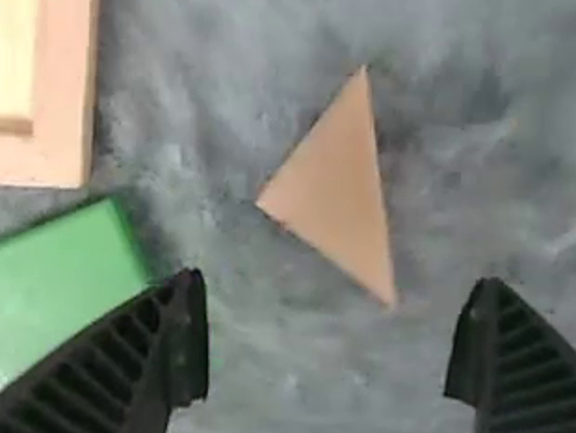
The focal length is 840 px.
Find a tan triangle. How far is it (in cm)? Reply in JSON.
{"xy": [324, 194], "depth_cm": 16.4}
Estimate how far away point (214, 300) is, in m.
0.17
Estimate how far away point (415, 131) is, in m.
0.17
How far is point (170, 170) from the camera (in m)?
0.17
